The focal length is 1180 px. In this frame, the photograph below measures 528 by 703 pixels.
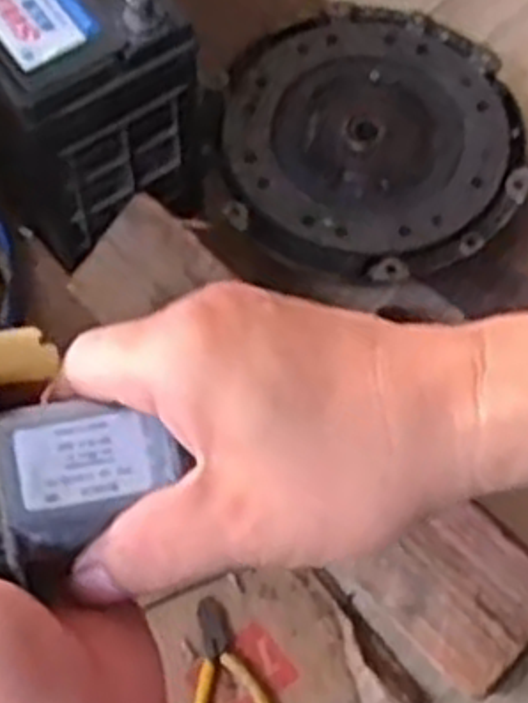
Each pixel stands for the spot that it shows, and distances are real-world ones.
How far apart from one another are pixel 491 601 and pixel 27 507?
457 millimetres

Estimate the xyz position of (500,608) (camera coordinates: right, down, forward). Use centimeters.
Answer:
(14.4, 15.6, 71.0)

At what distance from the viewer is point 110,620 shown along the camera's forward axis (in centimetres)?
32.5

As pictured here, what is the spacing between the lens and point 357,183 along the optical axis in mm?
898

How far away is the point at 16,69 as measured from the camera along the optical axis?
0.730m

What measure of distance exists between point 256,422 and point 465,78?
69.7 cm

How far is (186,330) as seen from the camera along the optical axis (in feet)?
1.028

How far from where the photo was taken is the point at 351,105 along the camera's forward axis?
0.927 m

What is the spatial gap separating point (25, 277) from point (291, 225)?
204mm

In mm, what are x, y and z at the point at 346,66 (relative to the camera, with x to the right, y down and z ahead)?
(65, -224, 945)

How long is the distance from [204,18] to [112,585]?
795mm

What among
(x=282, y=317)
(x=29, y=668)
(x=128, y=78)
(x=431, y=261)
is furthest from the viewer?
(x=431, y=261)

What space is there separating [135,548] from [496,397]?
10.4 cm

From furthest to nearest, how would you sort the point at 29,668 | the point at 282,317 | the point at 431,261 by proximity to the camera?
the point at 431,261 > the point at 282,317 > the point at 29,668

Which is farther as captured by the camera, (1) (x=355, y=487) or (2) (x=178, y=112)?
(2) (x=178, y=112)

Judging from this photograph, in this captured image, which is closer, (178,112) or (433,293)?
(178,112)

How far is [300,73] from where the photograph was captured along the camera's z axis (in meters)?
0.940

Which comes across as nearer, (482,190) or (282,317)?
(282,317)

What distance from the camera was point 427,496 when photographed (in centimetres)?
30.5

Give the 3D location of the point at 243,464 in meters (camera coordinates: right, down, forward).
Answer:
(-0.005, 0.030, 0.305)

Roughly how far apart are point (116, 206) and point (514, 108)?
0.332 m

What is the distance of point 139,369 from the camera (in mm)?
317

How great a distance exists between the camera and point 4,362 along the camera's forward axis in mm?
342
